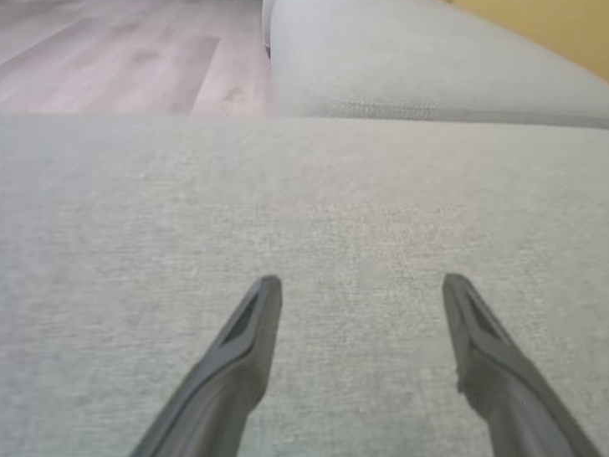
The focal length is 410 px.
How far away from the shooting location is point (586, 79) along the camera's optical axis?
0.61 meters

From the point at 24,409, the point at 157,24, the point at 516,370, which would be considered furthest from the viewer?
the point at 157,24

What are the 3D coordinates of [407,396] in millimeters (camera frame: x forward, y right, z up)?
(130, 34, -56)

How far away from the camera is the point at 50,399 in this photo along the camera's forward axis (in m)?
0.13

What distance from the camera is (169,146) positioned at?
0.28 m

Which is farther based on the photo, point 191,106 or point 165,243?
point 191,106

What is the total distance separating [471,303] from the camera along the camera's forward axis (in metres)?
0.09

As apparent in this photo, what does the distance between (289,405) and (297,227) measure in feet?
0.30

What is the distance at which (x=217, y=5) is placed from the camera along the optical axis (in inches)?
109.39

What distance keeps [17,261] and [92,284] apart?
38mm

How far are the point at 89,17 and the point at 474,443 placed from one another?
272.3cm

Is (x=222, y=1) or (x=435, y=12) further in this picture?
(x=222, y=1)

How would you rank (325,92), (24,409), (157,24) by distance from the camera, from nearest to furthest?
(24,409), (325,92), (157,24)

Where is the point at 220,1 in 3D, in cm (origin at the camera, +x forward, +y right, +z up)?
(293.9, -55.9, 154.0)

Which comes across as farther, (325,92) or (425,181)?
(325,92)

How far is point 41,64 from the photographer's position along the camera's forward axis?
1613mm

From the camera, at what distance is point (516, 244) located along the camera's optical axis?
191 mm

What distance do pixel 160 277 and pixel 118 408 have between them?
57 mm

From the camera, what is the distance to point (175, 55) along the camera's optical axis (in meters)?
1.80

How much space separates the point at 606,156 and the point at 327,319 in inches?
10.98

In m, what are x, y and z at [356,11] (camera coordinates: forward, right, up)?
(0.824, 0.105, 0.430)

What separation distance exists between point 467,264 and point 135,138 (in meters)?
0.23

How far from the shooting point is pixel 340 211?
0.702ft
